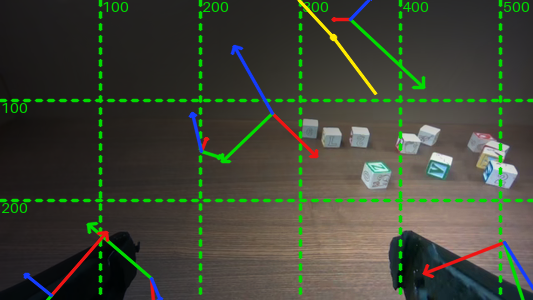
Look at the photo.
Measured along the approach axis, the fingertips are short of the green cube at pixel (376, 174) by 0.273 metres.
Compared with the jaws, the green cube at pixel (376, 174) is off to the right.
